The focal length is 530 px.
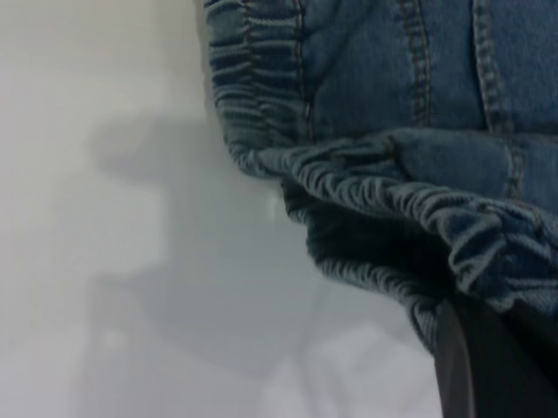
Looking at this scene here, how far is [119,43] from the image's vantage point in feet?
0.781

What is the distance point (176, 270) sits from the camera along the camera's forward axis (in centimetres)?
24.8

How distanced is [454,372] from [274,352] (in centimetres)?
16.4

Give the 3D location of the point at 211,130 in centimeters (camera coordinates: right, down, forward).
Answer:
(-3.4, -4.0, 24.6)

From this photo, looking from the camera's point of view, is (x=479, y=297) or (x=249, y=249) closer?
(x=479, y=297)

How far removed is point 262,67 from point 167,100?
46 millimetres

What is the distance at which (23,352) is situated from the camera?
0.238 m

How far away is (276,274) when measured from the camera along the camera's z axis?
0.257 m

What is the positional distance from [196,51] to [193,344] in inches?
5.34

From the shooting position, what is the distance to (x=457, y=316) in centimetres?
11.4

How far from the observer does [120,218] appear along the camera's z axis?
242 mm

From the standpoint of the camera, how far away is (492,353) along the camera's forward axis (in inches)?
3.88

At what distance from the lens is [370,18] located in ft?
0.781

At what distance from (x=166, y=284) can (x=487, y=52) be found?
0.182m

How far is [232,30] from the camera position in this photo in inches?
9.17

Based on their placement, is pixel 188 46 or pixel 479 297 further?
pixel 188 46

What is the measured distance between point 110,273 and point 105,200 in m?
0.033

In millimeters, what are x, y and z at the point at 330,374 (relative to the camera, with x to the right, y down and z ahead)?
(23, 80, 268)

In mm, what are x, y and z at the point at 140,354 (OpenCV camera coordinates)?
(-66, 64, 248)

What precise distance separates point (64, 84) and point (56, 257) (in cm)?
7.6
